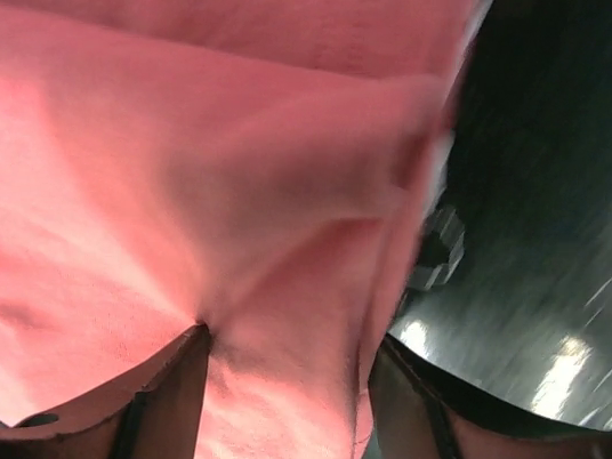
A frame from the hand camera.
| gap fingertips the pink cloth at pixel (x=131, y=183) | 6.7 cm. |
